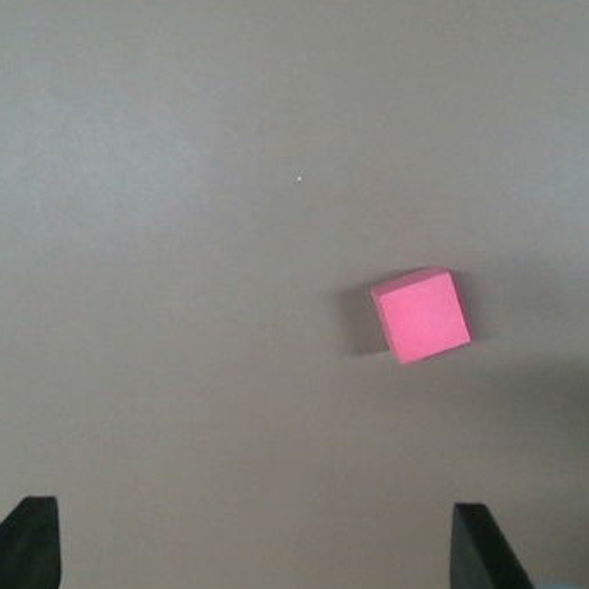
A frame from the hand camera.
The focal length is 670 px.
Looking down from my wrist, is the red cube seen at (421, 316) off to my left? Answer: No.
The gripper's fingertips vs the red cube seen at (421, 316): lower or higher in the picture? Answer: Lower.
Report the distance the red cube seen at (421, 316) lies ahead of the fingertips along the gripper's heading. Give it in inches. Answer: 14.6 inches.
